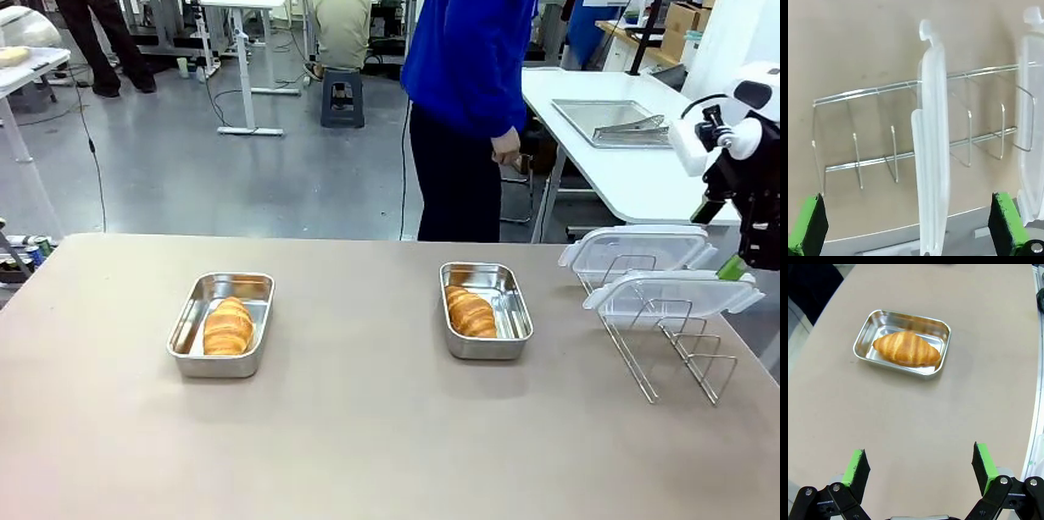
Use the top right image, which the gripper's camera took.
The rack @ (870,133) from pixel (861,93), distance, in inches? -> Straight line: 2.1 in.
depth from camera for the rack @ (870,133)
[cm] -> Looks like 37.0 cm.
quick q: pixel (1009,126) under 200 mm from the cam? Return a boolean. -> false
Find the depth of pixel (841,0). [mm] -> 310 mm or so.
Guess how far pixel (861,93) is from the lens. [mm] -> 350 mm or so.
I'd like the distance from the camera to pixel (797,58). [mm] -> It's roughly 319 mm from the lens.
